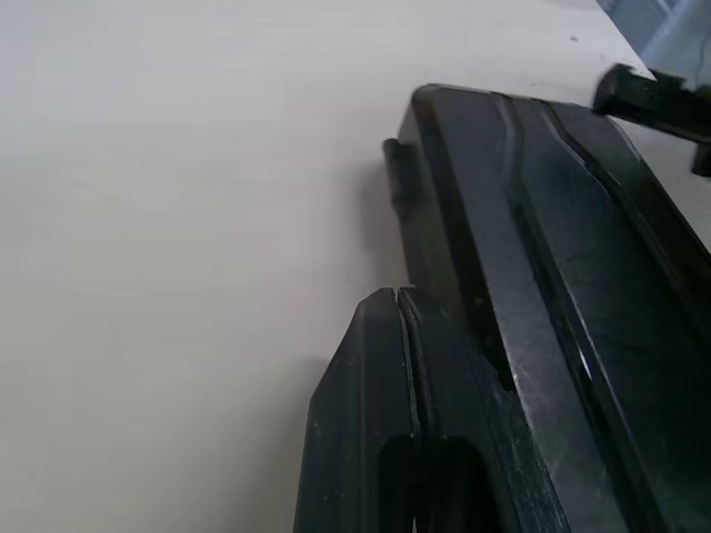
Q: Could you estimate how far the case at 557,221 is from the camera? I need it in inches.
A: 4.4in
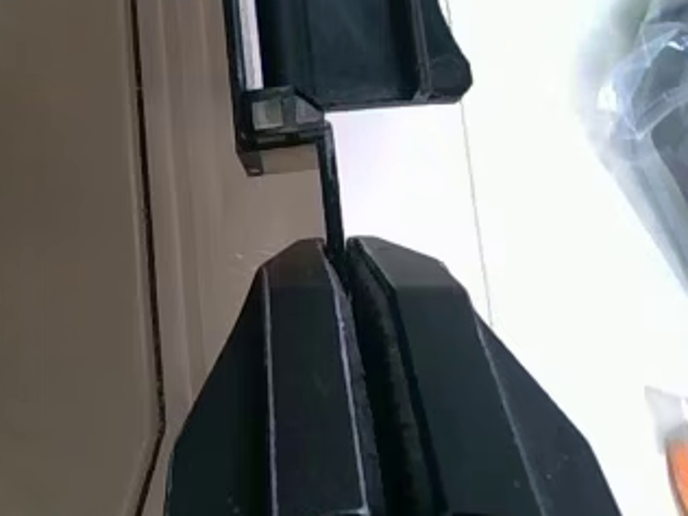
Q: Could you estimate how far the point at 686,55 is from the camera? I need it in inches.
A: 13.9in
